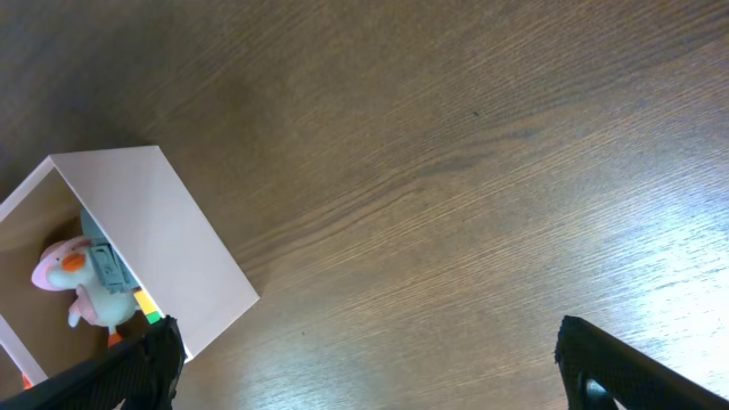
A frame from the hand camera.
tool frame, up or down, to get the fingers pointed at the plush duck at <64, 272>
Down.
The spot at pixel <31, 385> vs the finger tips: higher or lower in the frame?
Lower.
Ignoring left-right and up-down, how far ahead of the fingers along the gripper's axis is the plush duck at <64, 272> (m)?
About 0.235 m.
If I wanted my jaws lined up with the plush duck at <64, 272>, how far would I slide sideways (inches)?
12.0 in to the left.
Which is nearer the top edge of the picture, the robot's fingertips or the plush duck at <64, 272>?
The plush duck at <64, 272>.
